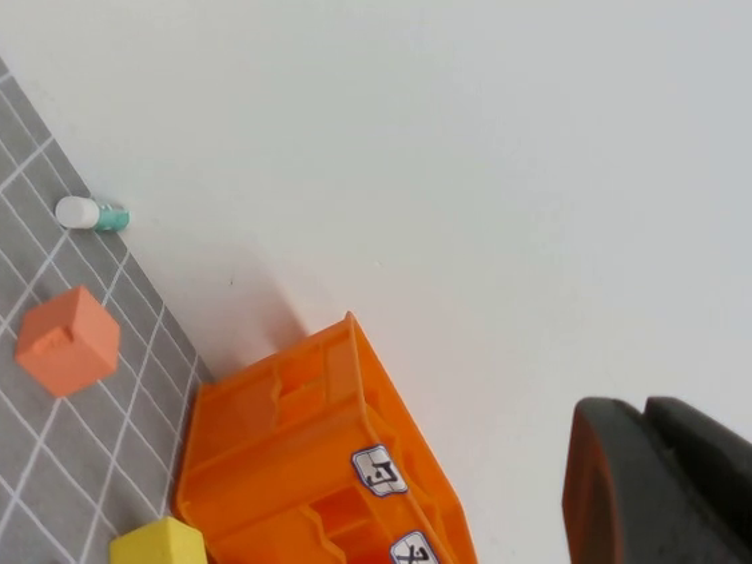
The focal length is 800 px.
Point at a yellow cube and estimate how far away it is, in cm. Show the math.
Location: (166, 540)
Edges: (112, 540), (202, 540)
Span in pixels = 202 - 112 = 90 px
Physical span ~ 4.7 cm
Distance = focal length * physical span / span in pixels = 800 * 4.7 / 90 = 41.8 cm
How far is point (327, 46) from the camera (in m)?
0.55
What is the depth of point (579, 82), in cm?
55.4
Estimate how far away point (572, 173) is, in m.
0.58
